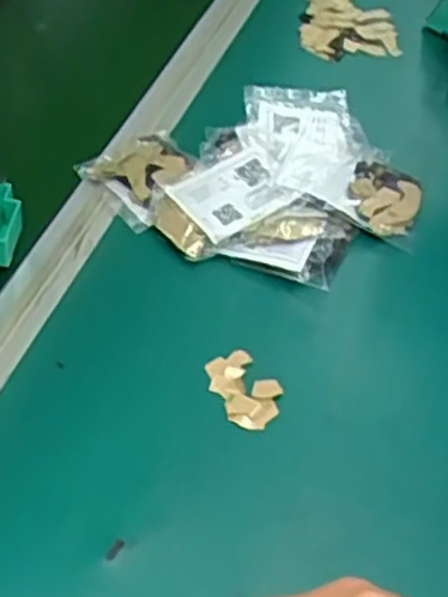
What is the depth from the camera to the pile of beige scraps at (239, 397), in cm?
45.7
